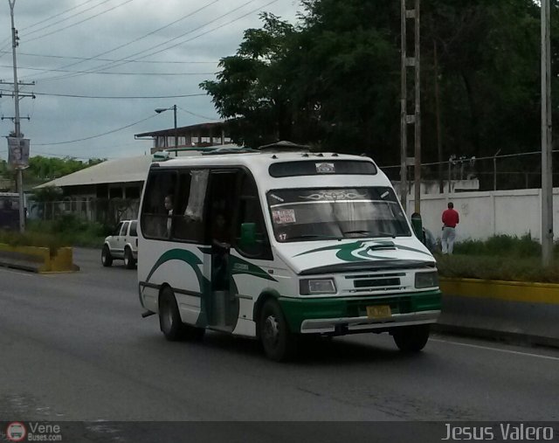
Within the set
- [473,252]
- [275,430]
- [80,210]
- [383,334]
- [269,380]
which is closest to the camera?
[275,430]

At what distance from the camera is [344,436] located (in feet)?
27.9

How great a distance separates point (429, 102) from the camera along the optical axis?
4556cm

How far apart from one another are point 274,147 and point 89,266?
72.6 feet

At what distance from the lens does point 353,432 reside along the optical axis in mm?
8664

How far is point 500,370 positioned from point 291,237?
2970 millimetres

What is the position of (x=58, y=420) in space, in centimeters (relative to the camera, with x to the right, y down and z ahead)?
(-203, 182, 949)

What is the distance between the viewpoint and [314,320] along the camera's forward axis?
11.8m

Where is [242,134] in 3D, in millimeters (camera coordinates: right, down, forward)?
(-2160, -5032, 60281)

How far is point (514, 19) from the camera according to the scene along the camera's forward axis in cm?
4584

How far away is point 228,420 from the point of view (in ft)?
30.5

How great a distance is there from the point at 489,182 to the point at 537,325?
2269cm

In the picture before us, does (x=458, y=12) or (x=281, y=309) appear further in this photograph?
(x=458, y=12)

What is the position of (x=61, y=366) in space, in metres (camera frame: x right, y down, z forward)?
(-2.71, 1.80, 12.87)

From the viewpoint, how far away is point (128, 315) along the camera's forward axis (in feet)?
61.9

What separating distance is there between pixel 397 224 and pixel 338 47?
107 feet

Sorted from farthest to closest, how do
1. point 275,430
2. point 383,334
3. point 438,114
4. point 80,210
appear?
point 80,210
point 438,114
point 383,334
point 275,430

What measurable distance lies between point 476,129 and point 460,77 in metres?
2.63

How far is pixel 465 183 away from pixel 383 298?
26.6 meters

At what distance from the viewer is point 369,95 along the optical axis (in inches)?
1769

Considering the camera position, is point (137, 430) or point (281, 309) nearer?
point (137, 430)

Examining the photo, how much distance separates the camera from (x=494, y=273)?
14625 millimetres

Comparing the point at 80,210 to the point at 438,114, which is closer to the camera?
the point at 438,114
